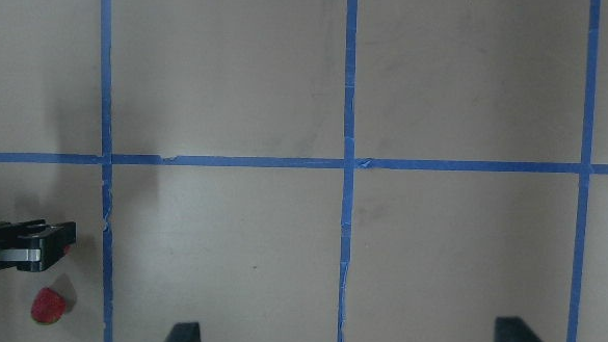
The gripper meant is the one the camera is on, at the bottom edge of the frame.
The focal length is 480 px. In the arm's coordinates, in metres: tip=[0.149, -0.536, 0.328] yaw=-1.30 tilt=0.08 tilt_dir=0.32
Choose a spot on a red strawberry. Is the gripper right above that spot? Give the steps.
Red strawberry: pixel (49, 306)
Where the gripper would land: (325, 208)
Gap right in the image ≈ -0.272 m
Gap up in the image ≈ -0.090 m
Image right, in the arm's axes = (cos(yaw), sin(yaw)) = (cos(-1.30), sin(-1.30)) = (0.267, -0.964)
Image up, in the arm's axes = (-sin(yaw), cos(yaw)) = (0.964, 0.267)
Move = gap right · image right + gap up · image up = -0.272 · (0.267, -0.964) + (-0.090) · (0.964, 0.267) = (-0.159, 0.238) m
New position = tip + move = (0.149, -0.536) + (-0.159, 0.238) = (-0.010, -0.298) m
Distance to move = √((-0.159)² + 0.238²) = 0.286 m
Lined up (within 0.02 m)? 0.286 ≥ 0.02, so no
